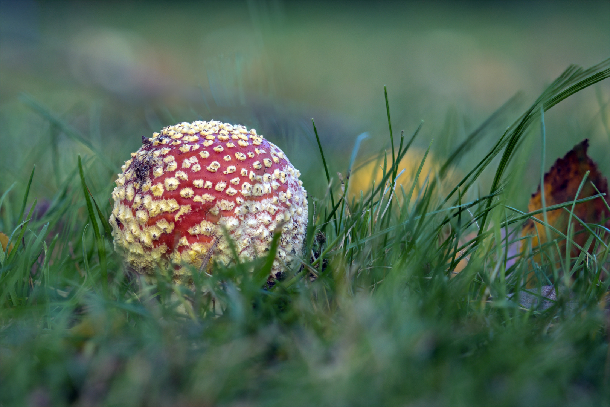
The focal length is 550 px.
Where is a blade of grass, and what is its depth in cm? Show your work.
Pixel: (95, 231)
Endpoints: (79, 154), (106, 297)
Span in pixels = sqrt((106 - 79)^2 + (297 - 154)^2) = 146 px
True span ≈ 4.4 cm
Depth = focal length * true span / span in pixels = 550 * 4.4 / 146 = 16.6 cm
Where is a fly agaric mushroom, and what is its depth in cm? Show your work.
Pixel: (206, 199)
Endpoints: (113, 208), (304, 192)
Span in pixels = sqrt((304 - 113)^2 + (208 - 192)^2) = 192 px
True span ≈ 6.1 cm
Depth = focal length * true span / span in pixels = 550 * 6.1 / 192 = 17.5 cm
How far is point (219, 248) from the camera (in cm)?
17.3
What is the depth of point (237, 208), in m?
0.17
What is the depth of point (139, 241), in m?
0.18
